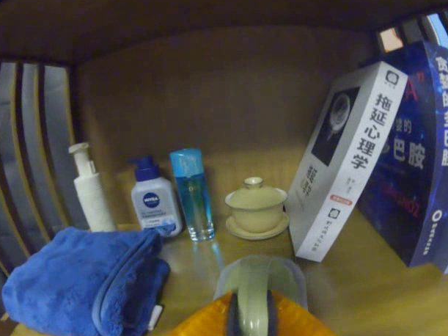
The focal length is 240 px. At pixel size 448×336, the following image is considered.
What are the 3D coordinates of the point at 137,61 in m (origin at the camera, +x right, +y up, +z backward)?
(-0.149, 0.212, -0.350)

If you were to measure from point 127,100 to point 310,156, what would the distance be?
0.308 meters

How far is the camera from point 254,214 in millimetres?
281

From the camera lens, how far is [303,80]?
0.347m

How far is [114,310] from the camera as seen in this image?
131 millimetres

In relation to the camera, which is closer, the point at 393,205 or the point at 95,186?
the point at 393,205

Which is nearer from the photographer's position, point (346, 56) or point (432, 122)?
point (432, 122)

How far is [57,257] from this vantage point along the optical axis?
19.6 cm

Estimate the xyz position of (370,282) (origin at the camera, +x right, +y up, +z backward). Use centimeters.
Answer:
(14.3, -12.5, -17.7)

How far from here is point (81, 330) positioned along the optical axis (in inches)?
4.47

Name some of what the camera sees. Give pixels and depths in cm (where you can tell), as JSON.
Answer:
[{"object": "wooden countertop", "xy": [387, 299], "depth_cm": 14.7}, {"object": "white pump bottle", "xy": [91, 188], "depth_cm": 30.7}, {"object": "blue cap", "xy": [146, 169], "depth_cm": 31.6}, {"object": "saucer", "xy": [253, 236], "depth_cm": 28.6}, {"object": "folded blue towel", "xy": [87, 284], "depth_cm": 15.1}, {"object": "clear blue bottle", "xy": [192, 192]}]

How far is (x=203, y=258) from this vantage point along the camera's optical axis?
0.895ft

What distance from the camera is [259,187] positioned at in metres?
0.305

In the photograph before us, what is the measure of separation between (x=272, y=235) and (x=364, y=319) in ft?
0.545

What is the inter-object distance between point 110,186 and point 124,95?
7.14 inches

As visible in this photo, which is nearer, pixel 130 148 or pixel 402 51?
pixel 402 51

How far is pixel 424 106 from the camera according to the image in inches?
6.15

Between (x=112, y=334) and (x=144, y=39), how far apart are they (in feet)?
1.468
